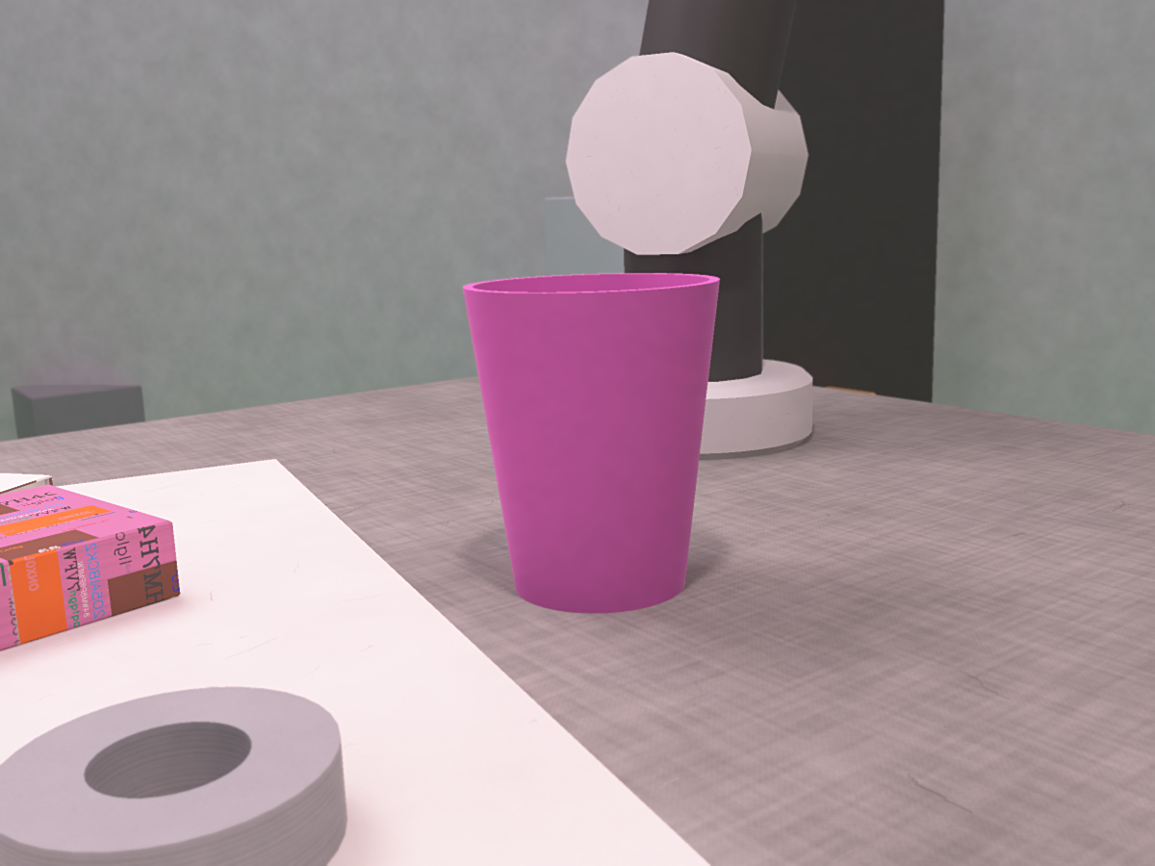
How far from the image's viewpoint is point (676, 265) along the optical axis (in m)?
0.56

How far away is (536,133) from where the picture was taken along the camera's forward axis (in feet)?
8.75

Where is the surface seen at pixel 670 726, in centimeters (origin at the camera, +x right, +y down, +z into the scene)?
(2.3, 7.2, 27.6)

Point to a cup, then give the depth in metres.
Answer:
(595, 429), 0.334 metres

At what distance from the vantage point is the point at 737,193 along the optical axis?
0.52 meters

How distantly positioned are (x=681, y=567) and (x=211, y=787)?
18.5 cm

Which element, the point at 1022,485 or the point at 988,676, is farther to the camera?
the point at 1022,485

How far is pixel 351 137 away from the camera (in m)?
2.77

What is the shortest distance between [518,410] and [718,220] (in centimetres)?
22.8

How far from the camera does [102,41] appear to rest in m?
2.87

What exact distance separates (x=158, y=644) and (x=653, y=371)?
169 millimetres

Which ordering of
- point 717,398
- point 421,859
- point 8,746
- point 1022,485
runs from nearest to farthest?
1. point 421,859
2. point 8,746
3. point 1022,485
4. point 717,398

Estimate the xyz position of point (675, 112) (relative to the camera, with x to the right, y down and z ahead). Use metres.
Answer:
(0.046, -0.151, 0.529)

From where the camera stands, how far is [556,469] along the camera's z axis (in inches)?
13.38

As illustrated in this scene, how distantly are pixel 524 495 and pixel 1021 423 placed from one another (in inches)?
14.61

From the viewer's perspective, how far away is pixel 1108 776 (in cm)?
24.6

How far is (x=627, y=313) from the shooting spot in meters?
0.32

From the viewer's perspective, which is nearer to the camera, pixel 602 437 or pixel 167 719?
pixel 167 719
